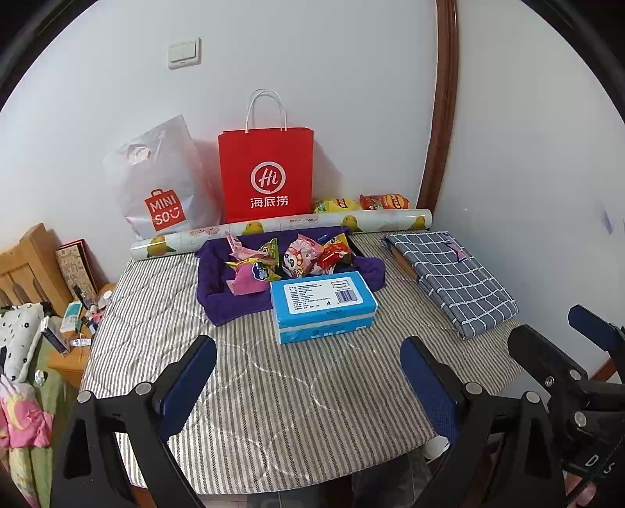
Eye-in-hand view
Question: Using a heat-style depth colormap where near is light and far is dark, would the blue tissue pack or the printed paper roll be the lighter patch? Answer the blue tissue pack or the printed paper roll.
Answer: the blue tissue pack

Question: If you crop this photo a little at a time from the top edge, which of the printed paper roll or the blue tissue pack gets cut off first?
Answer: the printed paper roll

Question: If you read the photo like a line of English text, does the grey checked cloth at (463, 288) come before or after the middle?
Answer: after

